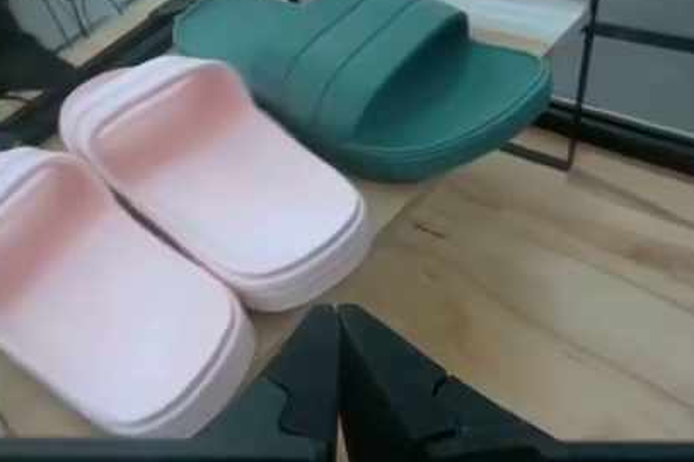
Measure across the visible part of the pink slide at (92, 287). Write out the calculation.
Physical size ~ 8.2 cm
Opposite edges: (25, 368), (143, 227)
Size in pixels = sqrt((143 - 25)**2 + (368 - 227)**2) = 184 px
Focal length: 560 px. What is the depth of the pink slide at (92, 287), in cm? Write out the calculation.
Distance from the camera = focal length * physical size / size in pixels = 560 * 8.2 / 184 = 25.0 cm
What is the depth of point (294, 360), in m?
0.08
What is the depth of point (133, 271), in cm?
25.6
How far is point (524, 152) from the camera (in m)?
0.48
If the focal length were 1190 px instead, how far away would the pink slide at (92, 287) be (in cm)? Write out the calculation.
Distance from the camera = focal length * physical size / size in pixels = 1190 * 8.2 / 184 = 53.0 cm
